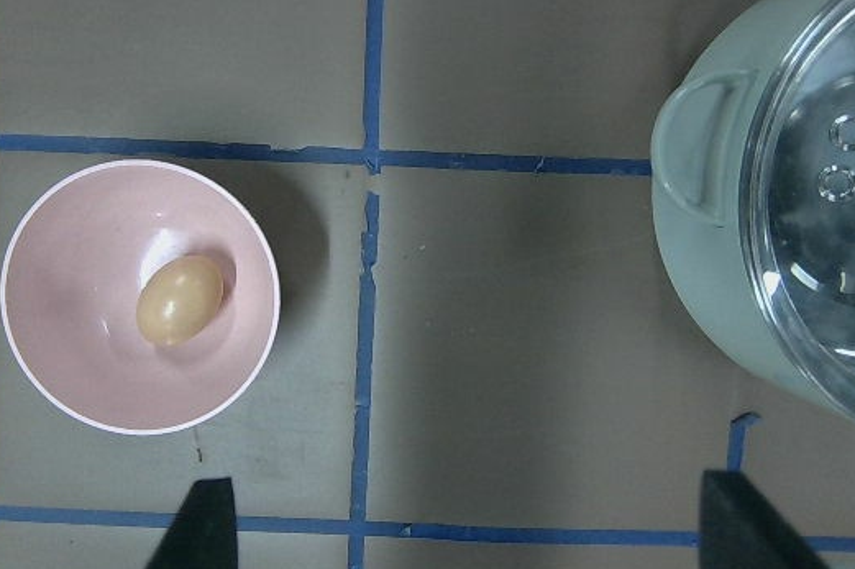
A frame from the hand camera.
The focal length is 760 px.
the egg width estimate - 0.057 m
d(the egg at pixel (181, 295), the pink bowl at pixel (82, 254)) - 0.069 m
